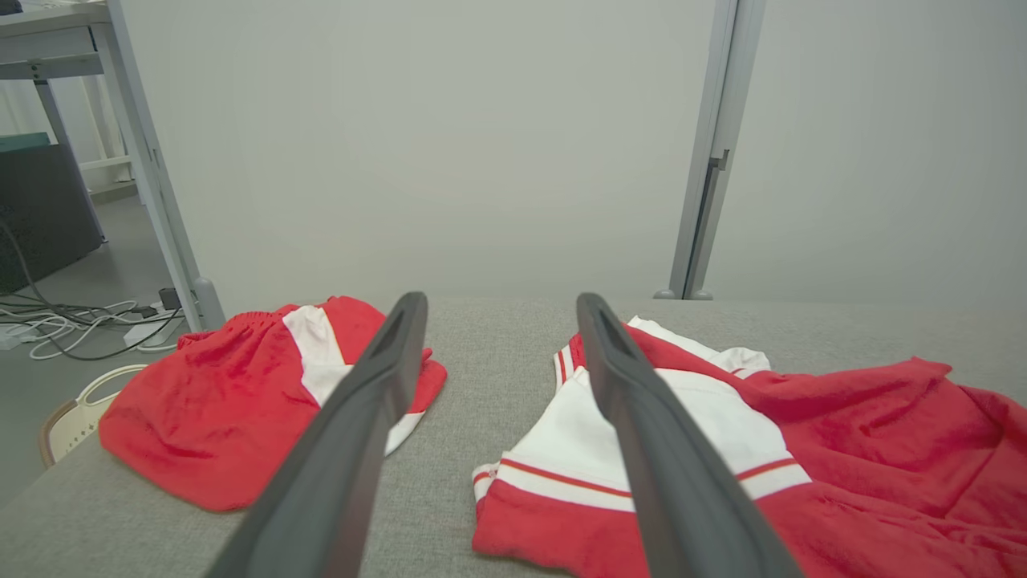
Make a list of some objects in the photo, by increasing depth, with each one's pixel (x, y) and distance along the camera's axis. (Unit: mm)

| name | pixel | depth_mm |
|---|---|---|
| red and white jacket | [901, 469] | 216 |
| white power strip | [138, 335] | 1016 |

